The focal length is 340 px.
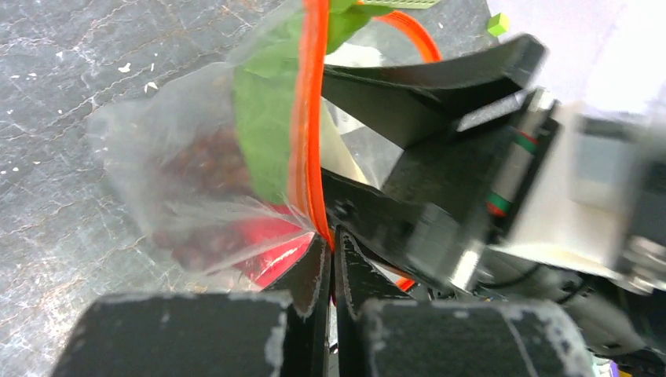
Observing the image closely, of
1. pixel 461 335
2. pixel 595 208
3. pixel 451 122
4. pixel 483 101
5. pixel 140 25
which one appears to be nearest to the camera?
pixel 461 335

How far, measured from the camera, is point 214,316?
0.110 ft

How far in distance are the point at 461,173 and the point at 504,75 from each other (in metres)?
0.037

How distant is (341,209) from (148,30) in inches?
11.69

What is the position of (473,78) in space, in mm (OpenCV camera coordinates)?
(50, -41, 125)

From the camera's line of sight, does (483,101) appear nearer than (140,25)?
Yes

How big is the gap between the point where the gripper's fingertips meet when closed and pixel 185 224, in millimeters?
215

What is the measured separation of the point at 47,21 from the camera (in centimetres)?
27.8

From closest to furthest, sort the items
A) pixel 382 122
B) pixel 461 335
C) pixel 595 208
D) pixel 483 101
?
pixel 461 335 → pixel 595 208 → pixel 483 101 → pixel 382 122

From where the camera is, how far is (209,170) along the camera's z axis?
0.313 metres

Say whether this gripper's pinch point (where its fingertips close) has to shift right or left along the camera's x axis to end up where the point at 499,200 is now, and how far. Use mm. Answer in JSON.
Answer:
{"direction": "right", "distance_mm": 54}

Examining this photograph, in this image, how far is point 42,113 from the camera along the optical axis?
0.272 metres

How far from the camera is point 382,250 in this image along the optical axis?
118 mm

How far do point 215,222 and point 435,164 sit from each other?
231 mm

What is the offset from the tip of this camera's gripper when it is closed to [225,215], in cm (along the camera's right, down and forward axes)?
(-10.3, 0.5, 16.4)

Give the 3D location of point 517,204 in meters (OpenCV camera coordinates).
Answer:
(0.059, 0.005, 0.111)

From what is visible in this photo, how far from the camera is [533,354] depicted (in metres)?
0.031

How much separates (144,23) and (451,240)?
347mm

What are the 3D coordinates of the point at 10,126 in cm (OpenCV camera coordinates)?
(-25.5, -4.9, 26.2)

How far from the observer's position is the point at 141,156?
0.306 m

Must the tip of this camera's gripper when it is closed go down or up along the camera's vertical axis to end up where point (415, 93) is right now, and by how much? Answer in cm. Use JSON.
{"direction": "up", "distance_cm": 6.0}

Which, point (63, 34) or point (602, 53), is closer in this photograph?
point (63, 34)

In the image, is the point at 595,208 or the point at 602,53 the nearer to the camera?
the point at 595,208

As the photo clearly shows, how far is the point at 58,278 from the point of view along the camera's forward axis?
0.271m

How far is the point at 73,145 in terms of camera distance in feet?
0.924

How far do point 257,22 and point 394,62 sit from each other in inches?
7.69

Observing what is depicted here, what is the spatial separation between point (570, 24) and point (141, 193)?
0.669 metres
